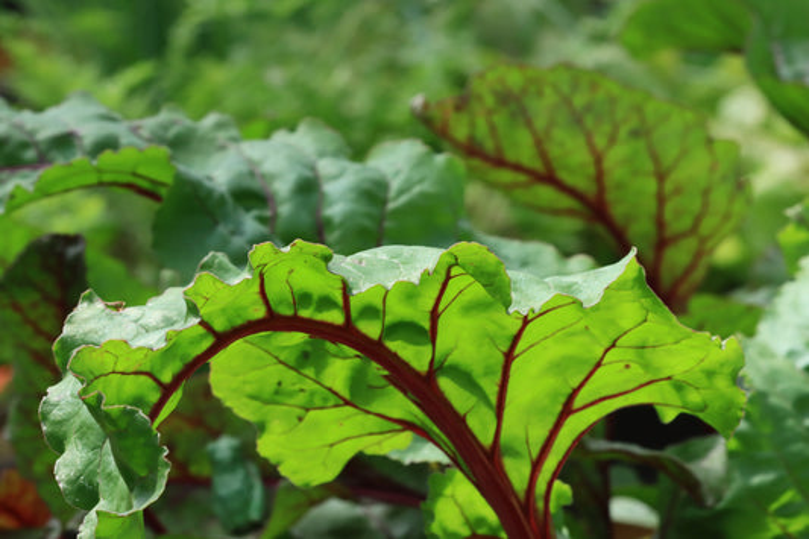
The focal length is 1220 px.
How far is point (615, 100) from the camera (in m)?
0.497
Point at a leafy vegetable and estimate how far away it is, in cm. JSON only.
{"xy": [603, 163], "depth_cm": 50.5}
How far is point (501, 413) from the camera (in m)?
0.374
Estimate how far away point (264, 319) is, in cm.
34.5
